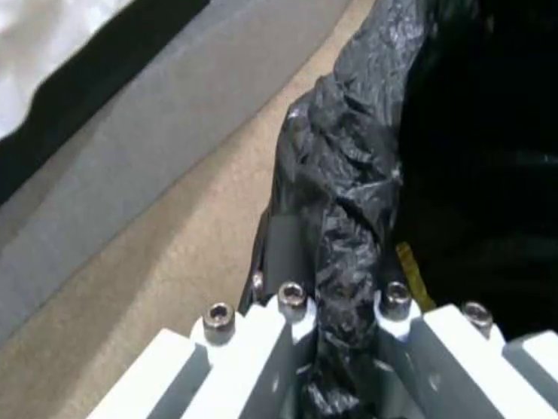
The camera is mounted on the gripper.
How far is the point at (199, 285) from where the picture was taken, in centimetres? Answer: Around 54.0 centimetres.
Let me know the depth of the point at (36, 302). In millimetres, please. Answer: That's 507 millimetres.
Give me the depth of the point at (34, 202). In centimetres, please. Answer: I'd say 44.0 centimetres.
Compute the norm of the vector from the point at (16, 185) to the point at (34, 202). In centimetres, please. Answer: Straight line: 7.2 centimetres.
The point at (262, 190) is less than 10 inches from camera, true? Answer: No.
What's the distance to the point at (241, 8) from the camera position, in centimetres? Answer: About 58.6 centimetres.
